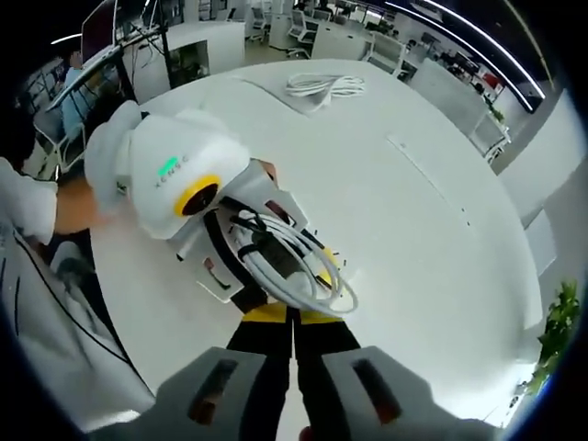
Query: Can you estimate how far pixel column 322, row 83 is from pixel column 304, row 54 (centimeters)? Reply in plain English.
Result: The direct distance between pixel column 304, row 54 and pixel column 322, row 83 works out to 324.3 cm.
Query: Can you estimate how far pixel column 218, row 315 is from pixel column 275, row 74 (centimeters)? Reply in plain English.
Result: The direct distance between pixel column 275, row 74 and pixel column 218, row 315 works out to 56.4 cm.
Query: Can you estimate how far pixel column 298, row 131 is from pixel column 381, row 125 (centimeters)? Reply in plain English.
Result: The direct distance between pixel column 381, row 125 and pixel column 298, row 131 works out to 21.7 cm.
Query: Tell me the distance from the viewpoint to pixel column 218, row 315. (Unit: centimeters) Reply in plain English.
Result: Seen from the camera, pixel column 218, row 315 lies at a depth of 17.6 cm.
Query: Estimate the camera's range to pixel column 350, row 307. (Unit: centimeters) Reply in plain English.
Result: Looking through the camera, pixel column 350, row 307 is about 19.9 cm away.
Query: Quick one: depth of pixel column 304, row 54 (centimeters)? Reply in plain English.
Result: The depth of pixel column 304, row 54 is 241.8 cm.
